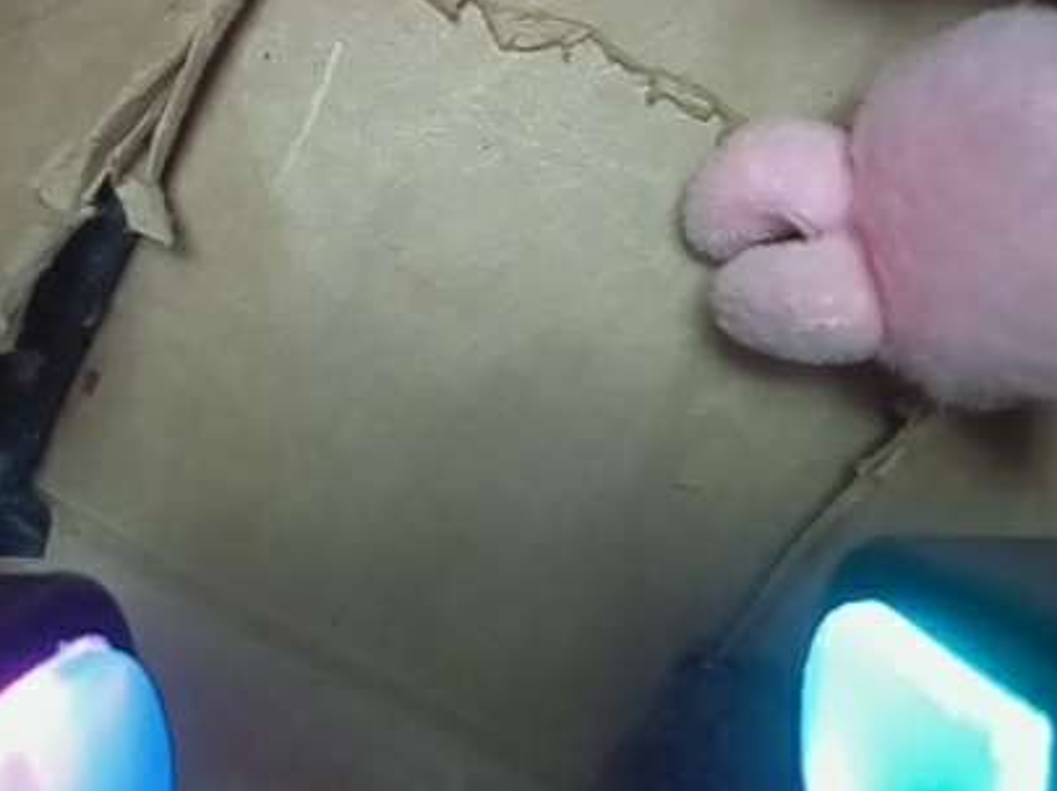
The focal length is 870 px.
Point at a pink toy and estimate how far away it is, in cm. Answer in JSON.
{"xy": [1050, 220], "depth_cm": 7.7}
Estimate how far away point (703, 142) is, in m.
0.114
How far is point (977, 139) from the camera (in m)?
0.081
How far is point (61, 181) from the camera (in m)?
0.109
